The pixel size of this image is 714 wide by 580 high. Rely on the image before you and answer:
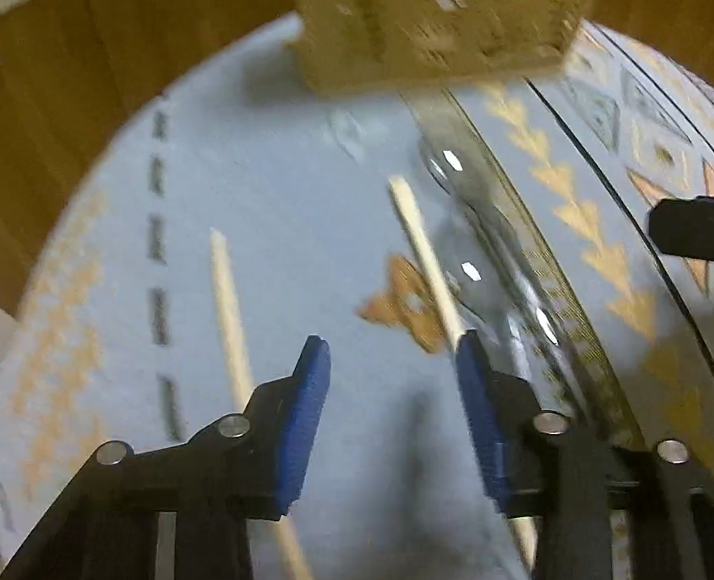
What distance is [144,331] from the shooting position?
0.16 meters

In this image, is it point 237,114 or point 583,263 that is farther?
point 237,114

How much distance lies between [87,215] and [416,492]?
0.670ft

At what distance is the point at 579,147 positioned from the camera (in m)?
0.21

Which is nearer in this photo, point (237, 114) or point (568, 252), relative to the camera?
point (568, 252)

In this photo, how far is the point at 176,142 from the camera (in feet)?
0.69

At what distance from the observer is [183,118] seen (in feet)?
0.72

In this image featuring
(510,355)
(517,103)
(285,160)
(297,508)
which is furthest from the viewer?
(517,103)

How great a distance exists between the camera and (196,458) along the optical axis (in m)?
0.07

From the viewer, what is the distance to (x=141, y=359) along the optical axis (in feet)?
0.52

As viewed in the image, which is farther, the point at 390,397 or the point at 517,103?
the point at 517,103

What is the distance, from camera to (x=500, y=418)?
8.4 cm

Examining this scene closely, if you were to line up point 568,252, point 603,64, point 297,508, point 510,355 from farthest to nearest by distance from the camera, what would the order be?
point 603,64, point 568,252, point 510,355, point 297,508

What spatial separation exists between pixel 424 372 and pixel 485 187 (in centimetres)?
9.7

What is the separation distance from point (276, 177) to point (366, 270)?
0.221ft

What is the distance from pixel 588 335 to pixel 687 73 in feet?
1.03

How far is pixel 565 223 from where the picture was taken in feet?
0.60

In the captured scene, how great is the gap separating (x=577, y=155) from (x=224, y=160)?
0.19 m

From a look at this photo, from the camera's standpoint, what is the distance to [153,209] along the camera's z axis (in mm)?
190

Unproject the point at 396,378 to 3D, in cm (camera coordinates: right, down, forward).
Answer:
(1.4, 3.3, 15.5)

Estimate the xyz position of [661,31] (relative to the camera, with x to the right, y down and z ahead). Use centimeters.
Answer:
(54.2, -45.1, 49.5)

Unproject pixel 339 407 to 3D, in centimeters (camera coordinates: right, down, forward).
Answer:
(-0.7, 4.3, 15.0)

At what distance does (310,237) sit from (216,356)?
2.55 inches
